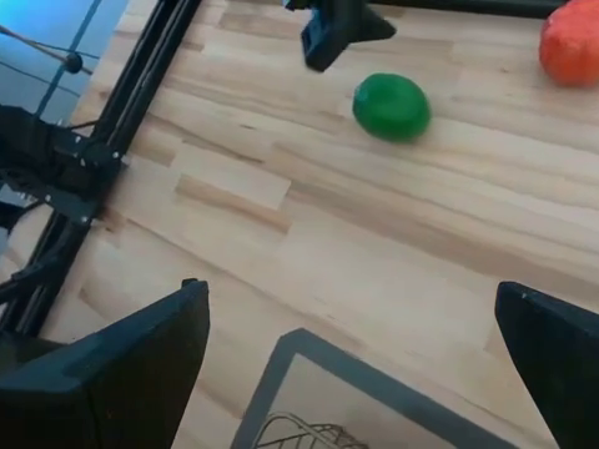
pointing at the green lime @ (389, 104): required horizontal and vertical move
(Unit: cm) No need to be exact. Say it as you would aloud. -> Six centimetres right, then three centimetres up.
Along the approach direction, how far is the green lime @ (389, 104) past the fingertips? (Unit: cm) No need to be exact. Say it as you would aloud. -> Thirty-four centimetres.
